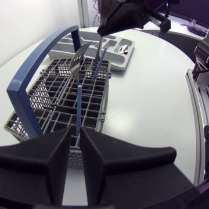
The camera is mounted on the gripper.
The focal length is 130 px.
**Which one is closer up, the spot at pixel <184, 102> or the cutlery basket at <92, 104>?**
the cutlery basket at <92, 104>

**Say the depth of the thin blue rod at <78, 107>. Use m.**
0.14 meters

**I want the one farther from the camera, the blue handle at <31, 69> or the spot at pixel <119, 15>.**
the spot at pixel <119, 15>

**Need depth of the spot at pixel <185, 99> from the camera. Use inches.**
15 inches

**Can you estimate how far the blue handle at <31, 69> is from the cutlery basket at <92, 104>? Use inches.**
4 inches

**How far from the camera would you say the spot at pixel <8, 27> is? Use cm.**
49 centimeters

